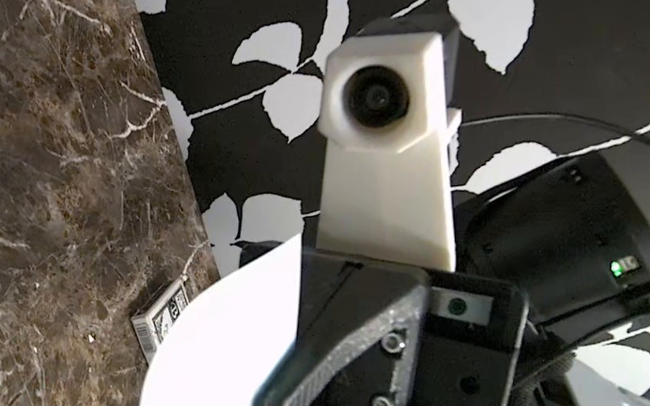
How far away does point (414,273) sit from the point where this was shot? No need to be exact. About 7 in from the camera.
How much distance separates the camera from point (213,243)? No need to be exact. It's roughly 31 in from the lens.
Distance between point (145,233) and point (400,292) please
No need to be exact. About 16 in apart.
